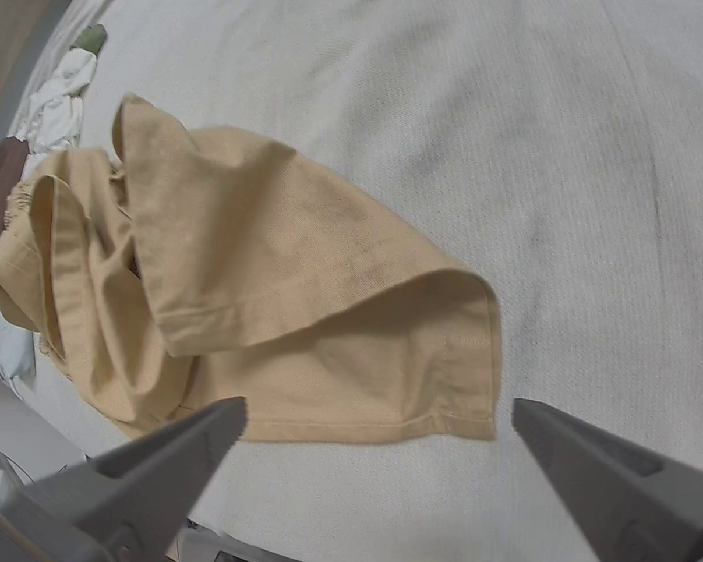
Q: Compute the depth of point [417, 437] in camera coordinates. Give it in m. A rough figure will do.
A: 0.14 m
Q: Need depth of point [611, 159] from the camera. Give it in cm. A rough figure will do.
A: 10 cm
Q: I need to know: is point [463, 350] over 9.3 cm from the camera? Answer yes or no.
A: yes
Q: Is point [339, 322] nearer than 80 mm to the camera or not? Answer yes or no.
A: no
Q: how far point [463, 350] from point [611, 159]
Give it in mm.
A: 114 mm
